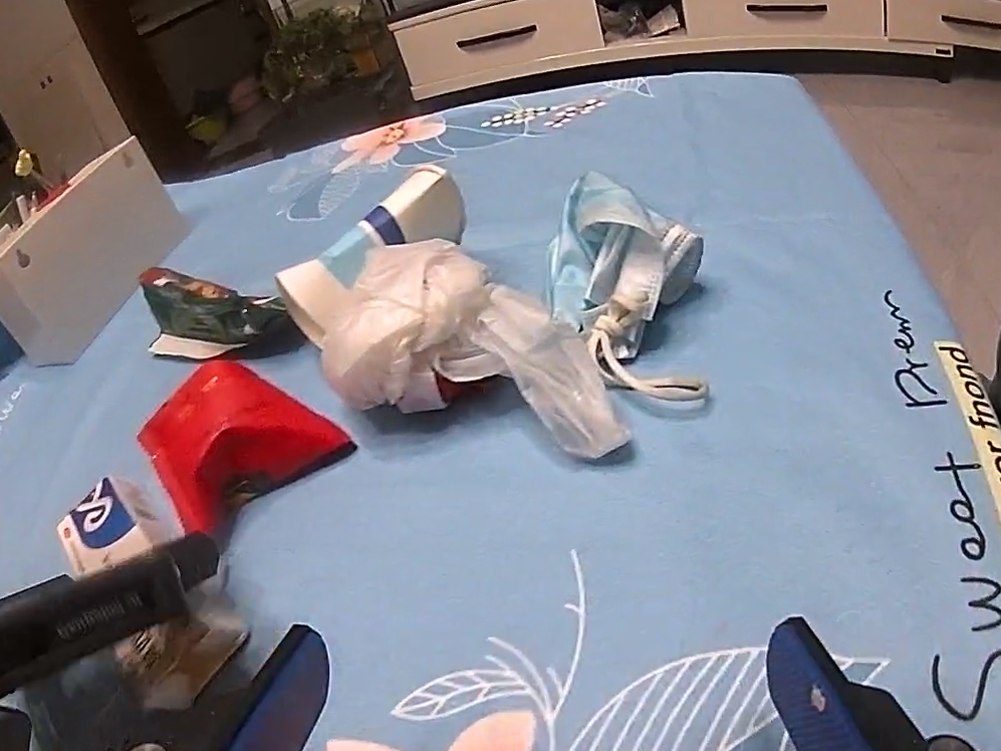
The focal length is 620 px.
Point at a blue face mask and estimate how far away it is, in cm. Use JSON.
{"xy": [620, 261], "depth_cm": 23.3}
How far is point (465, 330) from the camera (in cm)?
21.3
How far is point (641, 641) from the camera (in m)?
0.171
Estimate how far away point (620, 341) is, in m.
0.236
